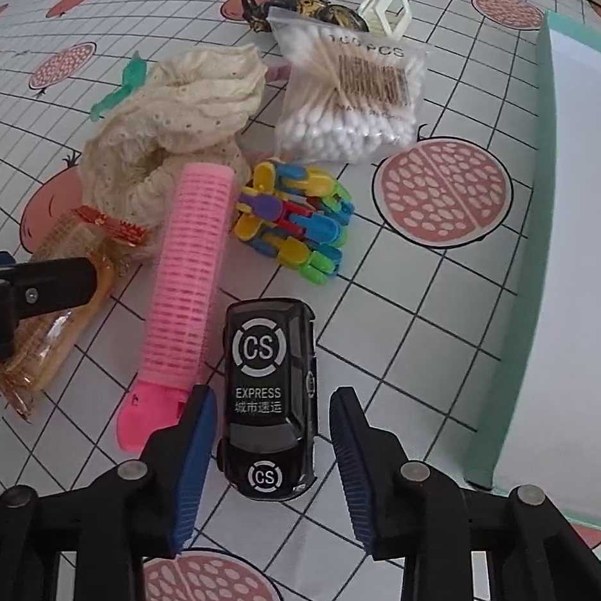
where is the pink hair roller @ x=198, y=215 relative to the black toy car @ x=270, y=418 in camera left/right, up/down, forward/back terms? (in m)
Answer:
left 0.027 meters, up 0.068 meters and forward 0.025 meters
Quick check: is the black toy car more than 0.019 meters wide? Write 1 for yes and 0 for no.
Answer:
1
